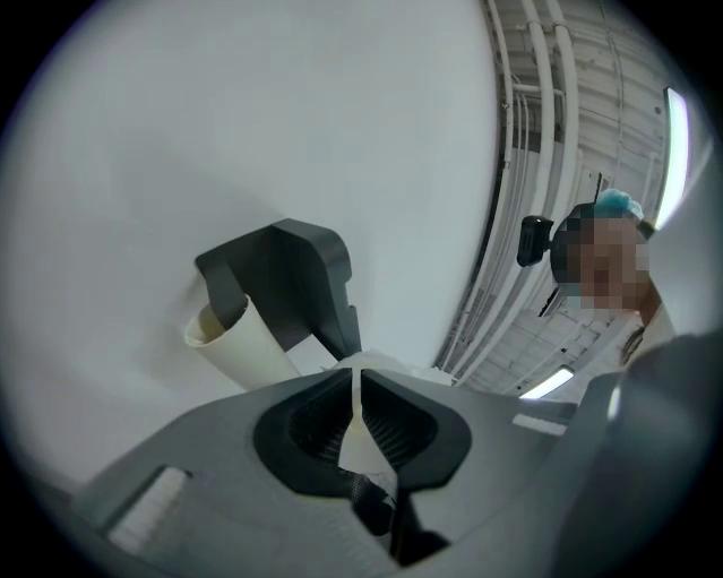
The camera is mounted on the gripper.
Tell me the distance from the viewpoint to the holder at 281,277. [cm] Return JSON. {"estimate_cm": 18.4}
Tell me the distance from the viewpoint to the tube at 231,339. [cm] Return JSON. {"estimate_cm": 7.6}
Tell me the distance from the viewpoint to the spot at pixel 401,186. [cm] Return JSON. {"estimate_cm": 27.9}
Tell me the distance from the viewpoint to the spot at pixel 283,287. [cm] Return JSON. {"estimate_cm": 19.1}
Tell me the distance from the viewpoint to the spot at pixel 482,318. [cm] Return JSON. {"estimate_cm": 168.7}
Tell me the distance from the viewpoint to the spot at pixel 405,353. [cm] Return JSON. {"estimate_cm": 80.4}
